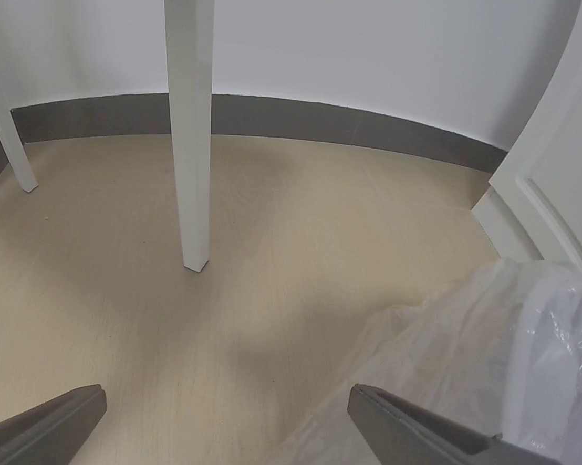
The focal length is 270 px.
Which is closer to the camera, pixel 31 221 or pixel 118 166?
pixel 31 221

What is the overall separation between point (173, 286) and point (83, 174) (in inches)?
12.36

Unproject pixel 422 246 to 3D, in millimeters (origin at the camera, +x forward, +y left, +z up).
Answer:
(489, -241, -22)

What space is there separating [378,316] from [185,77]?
0.355 m

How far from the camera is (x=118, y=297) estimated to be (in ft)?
0.924

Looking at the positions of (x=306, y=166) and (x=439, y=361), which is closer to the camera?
(x=439, y=361)

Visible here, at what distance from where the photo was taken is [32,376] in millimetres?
183

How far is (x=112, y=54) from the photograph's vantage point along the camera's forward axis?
398mm

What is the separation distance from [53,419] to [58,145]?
0.662 meters

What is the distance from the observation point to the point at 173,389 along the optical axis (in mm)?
234

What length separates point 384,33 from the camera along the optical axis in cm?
49.4

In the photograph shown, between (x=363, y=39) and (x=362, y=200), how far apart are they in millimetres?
328

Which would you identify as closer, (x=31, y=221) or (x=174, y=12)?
(x=174, y=12)

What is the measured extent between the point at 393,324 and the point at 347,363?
0.310 ft

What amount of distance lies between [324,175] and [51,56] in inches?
23.98

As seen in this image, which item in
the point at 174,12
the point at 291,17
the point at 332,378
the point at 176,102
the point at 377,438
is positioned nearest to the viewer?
the point at 377,438

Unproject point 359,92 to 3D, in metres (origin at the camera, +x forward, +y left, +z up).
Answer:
(0.587, -0.162, 0.311)

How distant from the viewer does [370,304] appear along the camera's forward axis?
0.375 metres

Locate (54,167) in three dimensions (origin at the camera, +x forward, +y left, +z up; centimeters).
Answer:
(40.6, 45.8, 14.5)

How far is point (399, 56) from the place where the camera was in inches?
21.06

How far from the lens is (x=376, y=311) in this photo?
36.9 cm

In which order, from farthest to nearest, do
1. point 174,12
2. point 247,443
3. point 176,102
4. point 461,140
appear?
1. point 461,140
2. point 247,443
3. point 176,102
4. point 174,12

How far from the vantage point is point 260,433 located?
0.755ft
